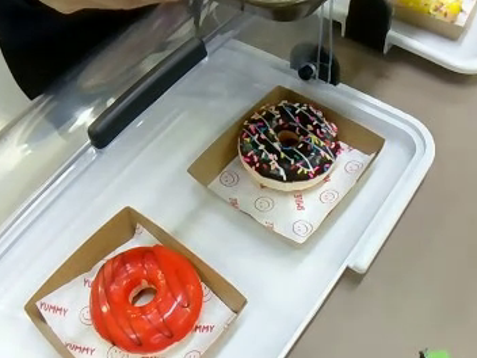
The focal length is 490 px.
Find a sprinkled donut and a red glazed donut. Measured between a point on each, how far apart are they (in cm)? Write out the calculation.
Sprinkled donut: pixel (289, 145), depth ≈ 44.9 cm
Red glazed donut: pixel (147, 328), depth ≈ 35.8 cm
Offset across the image ≈ 18.7 cm
Depth offset = 44.9 - 35.8 = 9.1 cm
Total distance = sqrt(offset across the image^2 + depth offset^2) = sqrt(18.7^2 + 9.1^2) = 20.8 cm
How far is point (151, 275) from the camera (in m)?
0.382
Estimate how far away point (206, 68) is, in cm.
55.1
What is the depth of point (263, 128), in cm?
45.5
